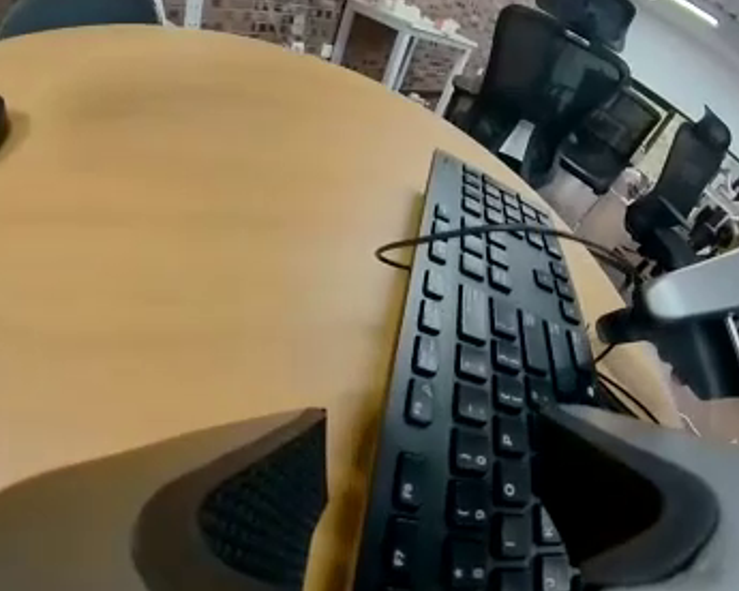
How far away from the viewer does the surface at (562, 97) sit in centimeters? -> 89.9cm
the surface at (555, 165) further from lens than the surface at (587, 202)
Write 1 for yes and 0 for no. -> 0
Depth of the surface at (487, 142) from the viewer in centimeters? -> 117.2cm
Please tell me the depth of the surface at (697, 185) as seen from the camera. [centimeters] -> 137.6cm
